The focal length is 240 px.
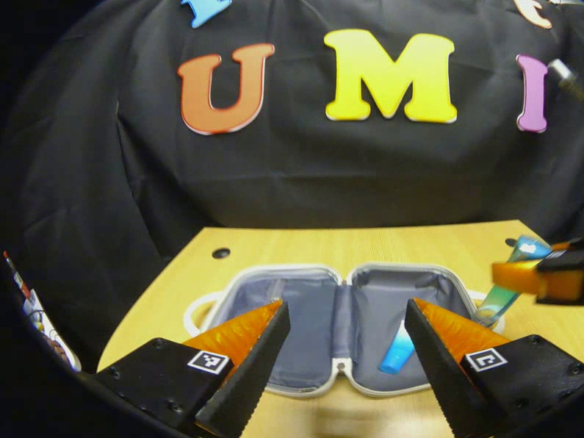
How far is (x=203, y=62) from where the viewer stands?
464mm

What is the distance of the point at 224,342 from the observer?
96 millimetres

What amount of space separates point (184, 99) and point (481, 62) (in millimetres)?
798

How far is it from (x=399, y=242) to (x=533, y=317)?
0.37m

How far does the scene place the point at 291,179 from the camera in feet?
1.85

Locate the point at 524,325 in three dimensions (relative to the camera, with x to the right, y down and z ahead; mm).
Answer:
(367, 226, 200)

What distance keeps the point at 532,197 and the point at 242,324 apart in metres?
0.81

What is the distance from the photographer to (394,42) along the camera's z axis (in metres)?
0.35

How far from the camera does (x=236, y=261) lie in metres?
0.52

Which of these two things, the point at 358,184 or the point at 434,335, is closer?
the point at 434,335

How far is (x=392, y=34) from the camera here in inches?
13.24

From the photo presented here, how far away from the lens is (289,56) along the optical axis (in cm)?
42.5

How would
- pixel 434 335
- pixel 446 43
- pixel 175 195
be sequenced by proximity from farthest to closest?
pixel 175 195 → pixel 446 43 → pixel 434 335

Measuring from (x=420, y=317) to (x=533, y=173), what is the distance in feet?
2.30

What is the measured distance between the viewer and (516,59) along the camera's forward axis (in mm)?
246

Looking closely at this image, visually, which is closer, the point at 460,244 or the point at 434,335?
the point at 434,335

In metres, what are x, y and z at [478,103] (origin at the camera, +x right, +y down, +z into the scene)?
(0.429, -0.322, 0.357)

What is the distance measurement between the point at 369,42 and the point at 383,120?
0.755ft

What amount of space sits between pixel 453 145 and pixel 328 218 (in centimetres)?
38.0

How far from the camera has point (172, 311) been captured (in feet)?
1.21

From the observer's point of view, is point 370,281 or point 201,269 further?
point 201,269

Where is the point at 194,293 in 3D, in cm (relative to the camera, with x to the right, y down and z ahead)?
(-20.3, 16.6, 41.7)

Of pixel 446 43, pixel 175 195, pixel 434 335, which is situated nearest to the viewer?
pixel 434 335
